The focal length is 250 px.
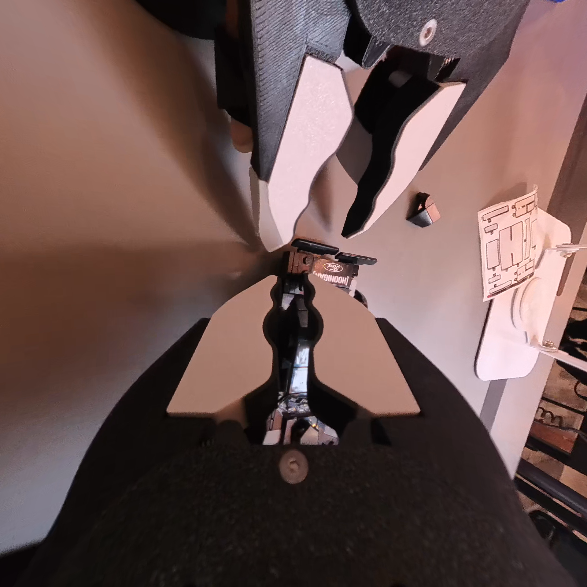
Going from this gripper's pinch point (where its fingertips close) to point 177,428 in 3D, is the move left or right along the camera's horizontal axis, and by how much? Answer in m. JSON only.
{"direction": "left", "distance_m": 0.028}

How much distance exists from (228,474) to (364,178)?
0.142 metres

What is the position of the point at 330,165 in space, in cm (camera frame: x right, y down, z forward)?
(2.7, -9.1, 17.6)

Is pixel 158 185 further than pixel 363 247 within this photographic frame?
No

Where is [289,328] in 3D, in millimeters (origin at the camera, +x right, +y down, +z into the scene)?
(-2, 20, 143)

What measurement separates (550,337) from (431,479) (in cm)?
53.4

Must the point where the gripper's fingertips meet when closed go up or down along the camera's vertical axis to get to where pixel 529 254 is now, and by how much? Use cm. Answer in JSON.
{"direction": "up", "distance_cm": 3.8}

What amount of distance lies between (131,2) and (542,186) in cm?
43.4

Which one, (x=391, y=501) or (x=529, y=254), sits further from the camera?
(x=529, y=254)

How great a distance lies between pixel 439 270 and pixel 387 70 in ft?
0.632

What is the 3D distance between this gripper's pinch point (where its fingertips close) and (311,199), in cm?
6.6

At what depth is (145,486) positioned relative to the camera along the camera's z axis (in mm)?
47

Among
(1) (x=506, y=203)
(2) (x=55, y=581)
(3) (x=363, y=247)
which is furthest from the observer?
(1) (x=506, y=203)

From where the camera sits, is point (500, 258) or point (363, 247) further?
point (500, 258)

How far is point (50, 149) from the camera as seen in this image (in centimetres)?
11.2

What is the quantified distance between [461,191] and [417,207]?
0.231 ft

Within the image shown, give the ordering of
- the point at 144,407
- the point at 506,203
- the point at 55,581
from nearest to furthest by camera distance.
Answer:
the point at 55,581, the point at 144,407, the point at 506,203

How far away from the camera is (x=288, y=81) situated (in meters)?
0.074

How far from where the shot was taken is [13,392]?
0.120m

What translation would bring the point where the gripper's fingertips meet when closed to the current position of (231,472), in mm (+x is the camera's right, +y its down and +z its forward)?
(-12, 43, -96)

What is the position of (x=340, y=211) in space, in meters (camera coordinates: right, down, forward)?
(0.035, -0.062, 0.186)

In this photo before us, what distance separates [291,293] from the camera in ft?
0.482

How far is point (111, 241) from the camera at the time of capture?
0.128 m

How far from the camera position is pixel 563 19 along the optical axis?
266mm

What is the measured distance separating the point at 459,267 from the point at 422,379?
0.243m

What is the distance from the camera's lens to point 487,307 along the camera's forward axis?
0.302m

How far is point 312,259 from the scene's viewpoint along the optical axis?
14.7 centimetres
